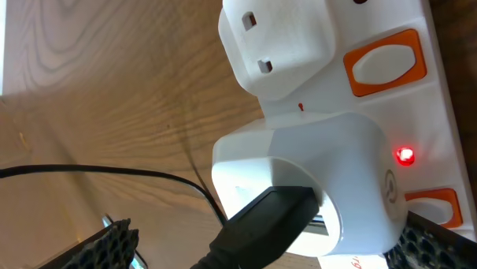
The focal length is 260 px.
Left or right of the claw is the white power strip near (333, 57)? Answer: Right.
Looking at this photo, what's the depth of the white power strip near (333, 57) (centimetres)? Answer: 8.6cm.
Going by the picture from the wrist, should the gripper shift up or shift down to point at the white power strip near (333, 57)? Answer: Up.
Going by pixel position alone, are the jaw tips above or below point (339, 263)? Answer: Above.
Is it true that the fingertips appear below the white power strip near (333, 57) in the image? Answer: Yes.
